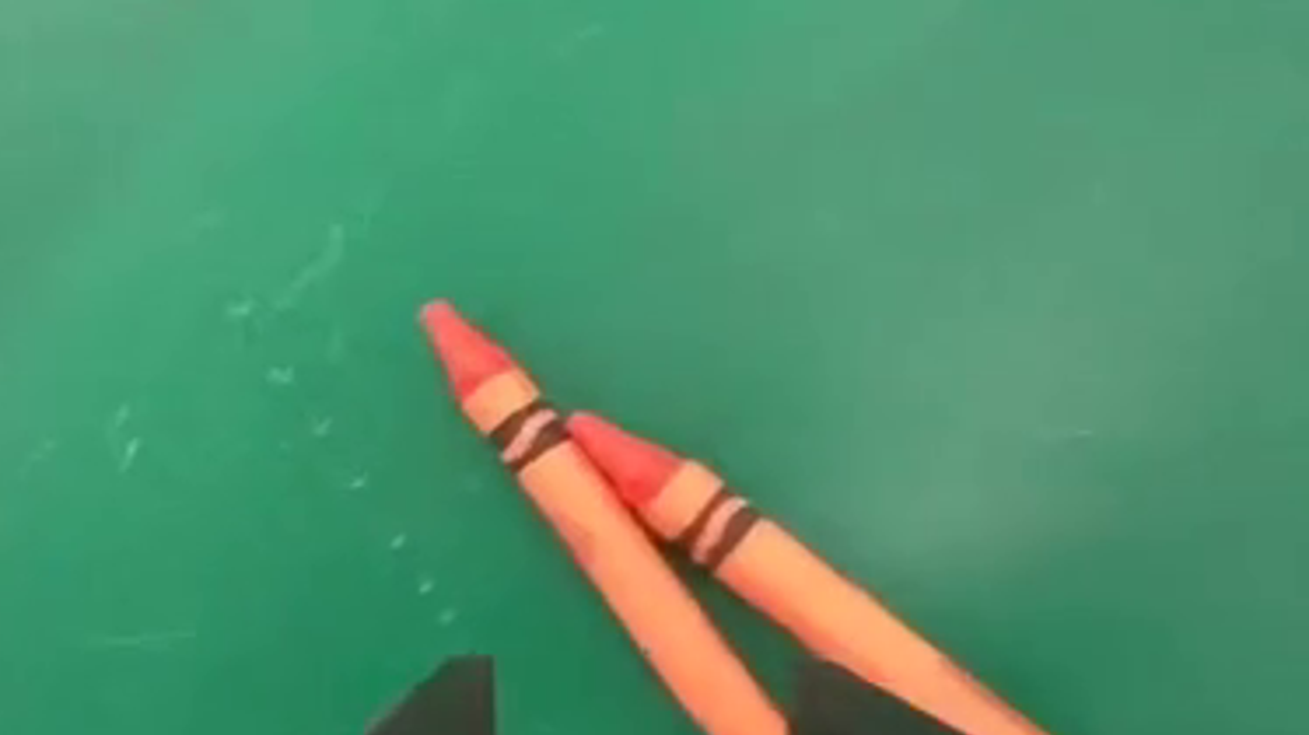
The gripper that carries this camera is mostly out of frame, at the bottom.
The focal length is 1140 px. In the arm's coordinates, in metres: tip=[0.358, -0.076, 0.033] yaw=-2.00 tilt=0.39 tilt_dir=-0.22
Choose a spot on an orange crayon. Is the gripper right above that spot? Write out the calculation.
Orange crayon: at (708, 677)
Where the gripper would land: (646, 674)
Gap right in the image ~ 0.008 m
Gap up in the image ~ 0.000 m
Image right, in the arm's axes = (cos(yaw), sin(yaw)) = (cos(-2.00), sin(-2.00)) = (-0.416, -0.909)
Image up, in the arm's axes = (-sin(yaw), cos(yaw)) = (0.909, -0.416)
Move = gap right * image right + gap up * image up = 0.008 * (-0.416, -0.909) + 0.000 * (0.909, -0.416) = (-0.003, -0.007) m
Target = tip + move = (0.358, -0.076) + (-0.003, -0.007) = (0.355, -0.083) m
Length of the move = sqrt((-0.003)**2 + (-0.007)**2) = 0.008 m
Lined up (within 0.02 m)? 0.008 < 0.02, so yes
